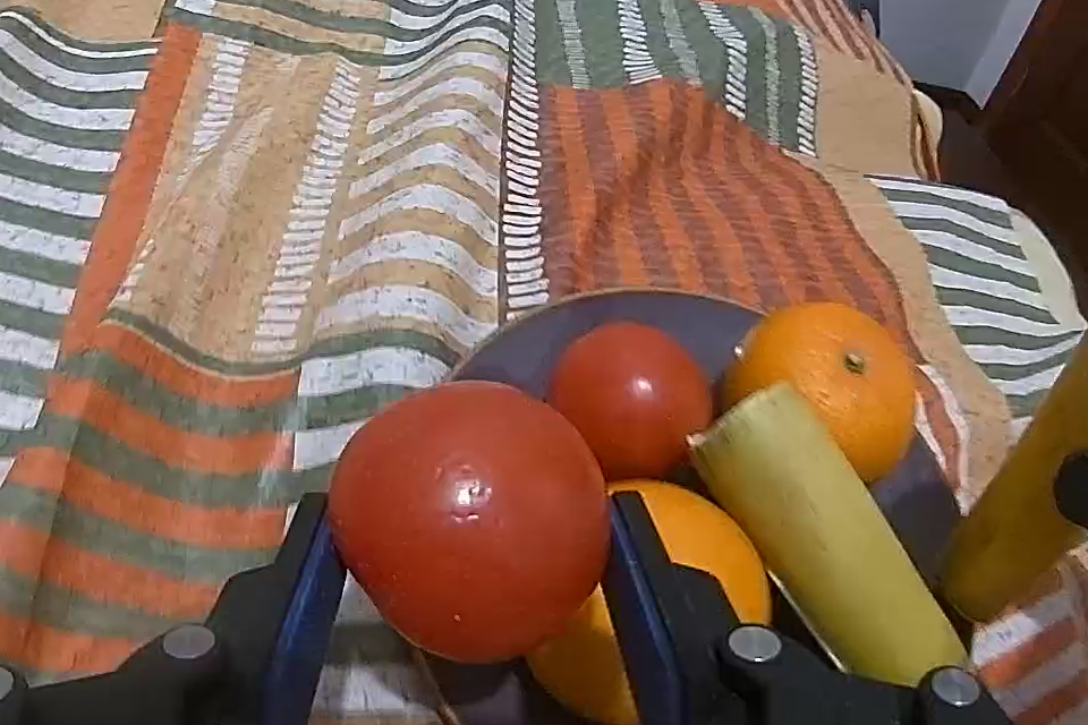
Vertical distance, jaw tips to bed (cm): 7
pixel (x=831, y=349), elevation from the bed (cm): 5
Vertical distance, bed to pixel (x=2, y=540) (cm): 3
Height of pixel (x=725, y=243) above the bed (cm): 0
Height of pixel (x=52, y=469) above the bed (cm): 2
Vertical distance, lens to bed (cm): 20
